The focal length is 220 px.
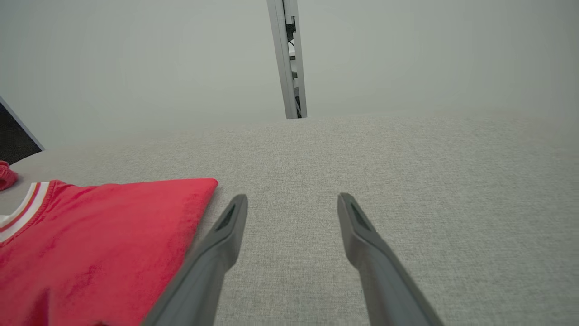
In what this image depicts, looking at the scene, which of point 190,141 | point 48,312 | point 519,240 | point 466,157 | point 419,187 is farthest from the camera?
point 190,141

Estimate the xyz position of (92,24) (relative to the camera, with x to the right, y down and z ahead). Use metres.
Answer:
(-0.527, -0.416, 0.569)

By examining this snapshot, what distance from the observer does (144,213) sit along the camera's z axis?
18.9 centimetres

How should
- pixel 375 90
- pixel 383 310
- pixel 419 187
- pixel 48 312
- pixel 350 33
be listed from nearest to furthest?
pixel 383 310 → pixel 48 312 → pixel 419 187 → pixel 350 33 → pixel 375 90

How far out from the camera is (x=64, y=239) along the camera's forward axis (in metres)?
0.173

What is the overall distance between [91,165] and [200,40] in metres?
0.423

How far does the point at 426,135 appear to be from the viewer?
0.951 ft

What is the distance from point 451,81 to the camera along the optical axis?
582mm

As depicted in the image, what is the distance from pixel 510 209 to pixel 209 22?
685mm

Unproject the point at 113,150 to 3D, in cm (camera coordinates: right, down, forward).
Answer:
(-31.1, -5.4, 39.0)

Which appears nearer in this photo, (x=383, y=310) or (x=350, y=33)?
(x=383, y=310)

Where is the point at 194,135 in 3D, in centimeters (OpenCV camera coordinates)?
(-16.6, -7.9, 39.2)

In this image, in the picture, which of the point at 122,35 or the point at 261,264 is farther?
the point at 122,35

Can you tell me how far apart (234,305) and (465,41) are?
2.405 ft

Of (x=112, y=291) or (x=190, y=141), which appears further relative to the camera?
(x=190, y=141)

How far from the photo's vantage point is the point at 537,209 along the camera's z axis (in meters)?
0.179

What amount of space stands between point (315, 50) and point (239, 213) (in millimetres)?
608

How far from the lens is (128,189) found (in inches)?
8.81

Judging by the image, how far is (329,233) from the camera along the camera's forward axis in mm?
183

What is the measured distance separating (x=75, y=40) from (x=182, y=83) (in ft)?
1.024

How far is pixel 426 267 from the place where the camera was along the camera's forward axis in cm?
15.4

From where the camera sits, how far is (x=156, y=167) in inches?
11.94

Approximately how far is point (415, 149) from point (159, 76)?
70.3cm
